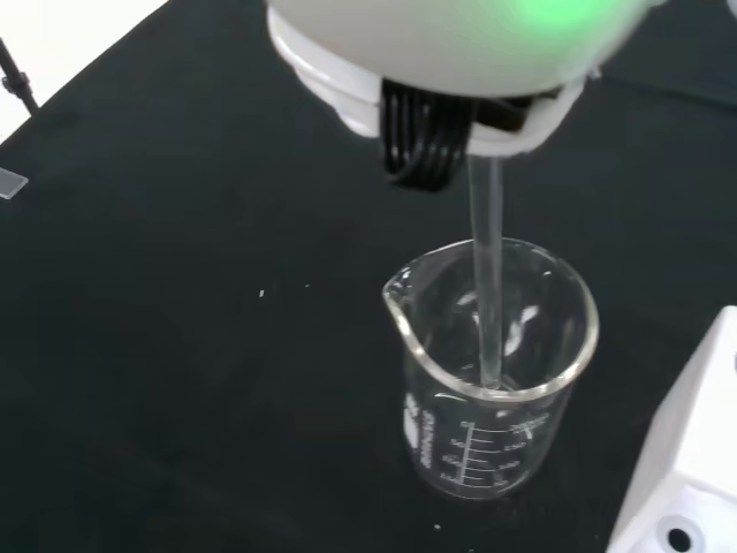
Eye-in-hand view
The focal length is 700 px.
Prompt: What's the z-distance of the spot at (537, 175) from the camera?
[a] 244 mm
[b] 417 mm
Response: [b]

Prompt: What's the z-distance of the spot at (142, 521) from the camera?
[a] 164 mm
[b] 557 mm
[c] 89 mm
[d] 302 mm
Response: [d]

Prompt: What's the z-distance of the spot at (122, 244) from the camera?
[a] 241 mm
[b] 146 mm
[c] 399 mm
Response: [c]

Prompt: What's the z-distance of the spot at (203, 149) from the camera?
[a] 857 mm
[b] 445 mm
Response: [b]

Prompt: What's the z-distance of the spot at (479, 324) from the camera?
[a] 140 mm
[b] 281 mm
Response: [b]

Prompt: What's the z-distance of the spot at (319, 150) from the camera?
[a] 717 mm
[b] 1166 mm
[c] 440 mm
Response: [c]

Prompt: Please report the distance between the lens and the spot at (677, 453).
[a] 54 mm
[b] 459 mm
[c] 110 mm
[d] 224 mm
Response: [d]

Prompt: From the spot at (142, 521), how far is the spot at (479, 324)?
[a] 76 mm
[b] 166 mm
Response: [b]

